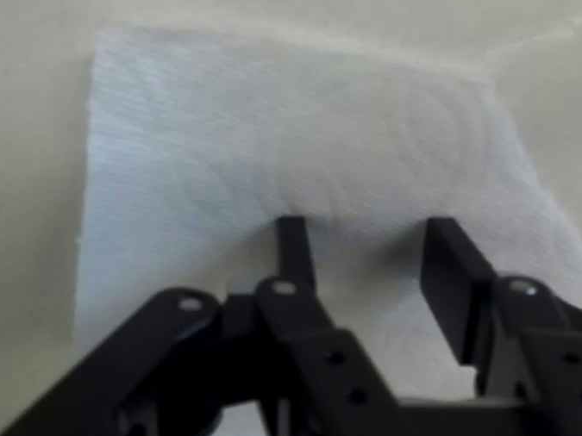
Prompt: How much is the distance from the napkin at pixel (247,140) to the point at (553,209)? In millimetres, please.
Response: Approximately 84 millimetres.

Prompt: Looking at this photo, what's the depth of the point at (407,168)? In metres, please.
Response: Approximately 0.158 metres.

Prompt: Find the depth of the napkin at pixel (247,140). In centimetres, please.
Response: It's 14.9 centimetres away.

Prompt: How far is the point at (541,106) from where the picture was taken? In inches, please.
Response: The point at (541,106) sits about 6.1 inches away.

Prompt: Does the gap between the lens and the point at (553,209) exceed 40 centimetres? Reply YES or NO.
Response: NO

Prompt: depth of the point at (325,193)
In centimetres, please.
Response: Close to 15.9 centimetres.

